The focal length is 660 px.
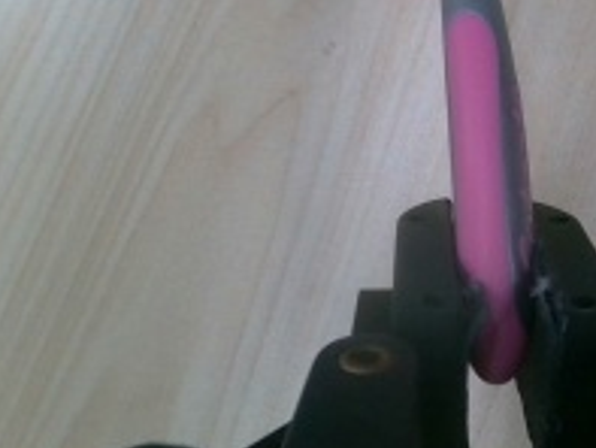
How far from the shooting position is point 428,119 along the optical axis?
163 mm

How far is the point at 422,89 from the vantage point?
165 mm

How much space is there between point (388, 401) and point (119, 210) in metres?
0.136

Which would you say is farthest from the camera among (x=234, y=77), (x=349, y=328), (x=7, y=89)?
(x=7, y=89)

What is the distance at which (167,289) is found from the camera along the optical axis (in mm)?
179

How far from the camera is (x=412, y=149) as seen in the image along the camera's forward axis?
16.3 centimetres

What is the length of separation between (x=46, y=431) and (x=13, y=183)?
0.224ft

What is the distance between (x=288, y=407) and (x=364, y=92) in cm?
8.1

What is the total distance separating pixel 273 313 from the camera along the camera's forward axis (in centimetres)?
16.9

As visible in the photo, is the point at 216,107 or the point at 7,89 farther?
the point at 7,89

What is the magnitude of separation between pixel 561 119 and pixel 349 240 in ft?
0.198

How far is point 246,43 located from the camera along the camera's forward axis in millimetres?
183

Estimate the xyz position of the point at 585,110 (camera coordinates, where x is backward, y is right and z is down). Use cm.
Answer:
(-15.0, 7.0, -2.8)

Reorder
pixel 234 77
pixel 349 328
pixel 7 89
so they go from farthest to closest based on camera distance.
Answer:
pixel 7 89, pixel 234 77, pixel 349 328

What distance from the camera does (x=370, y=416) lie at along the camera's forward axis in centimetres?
6.4

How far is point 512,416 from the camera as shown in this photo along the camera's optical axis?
0.146m

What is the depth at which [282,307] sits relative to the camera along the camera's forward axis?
6.63 inches

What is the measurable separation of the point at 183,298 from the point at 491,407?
0.083m

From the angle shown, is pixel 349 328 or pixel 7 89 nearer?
pixel 349 328

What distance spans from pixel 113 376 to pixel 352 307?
6.5 cm

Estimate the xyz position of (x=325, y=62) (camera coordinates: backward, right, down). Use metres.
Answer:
(-0.175, 0.008, -0.043)

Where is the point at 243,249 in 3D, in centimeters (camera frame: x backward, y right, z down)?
(-17.4, -1.3, 0.7)

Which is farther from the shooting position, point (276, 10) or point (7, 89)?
point (7, 89)
